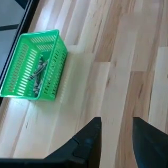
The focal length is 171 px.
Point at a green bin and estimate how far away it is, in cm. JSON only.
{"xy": [33, 66], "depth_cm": 41.3}
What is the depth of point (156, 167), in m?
0.069
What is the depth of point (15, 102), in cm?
40.9
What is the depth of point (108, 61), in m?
0.343
